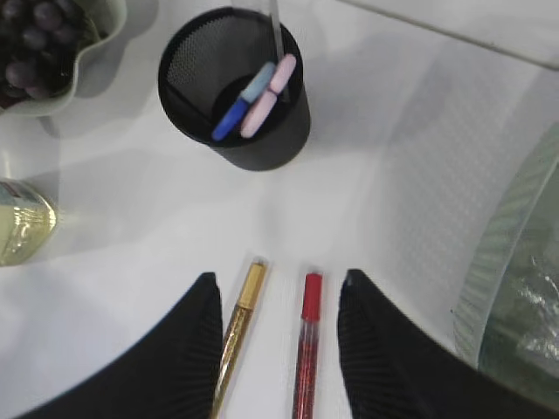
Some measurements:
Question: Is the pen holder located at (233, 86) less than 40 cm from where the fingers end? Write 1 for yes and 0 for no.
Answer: 1

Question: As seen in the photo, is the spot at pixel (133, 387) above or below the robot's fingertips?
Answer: below

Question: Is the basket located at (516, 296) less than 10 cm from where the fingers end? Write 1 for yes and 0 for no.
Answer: 0

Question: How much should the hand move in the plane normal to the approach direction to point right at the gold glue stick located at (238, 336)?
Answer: left by 2.6 cm, then down by 15.1 cm

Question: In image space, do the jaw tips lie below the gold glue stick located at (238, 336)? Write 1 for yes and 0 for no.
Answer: 0

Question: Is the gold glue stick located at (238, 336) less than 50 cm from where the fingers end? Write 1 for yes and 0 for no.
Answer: 1

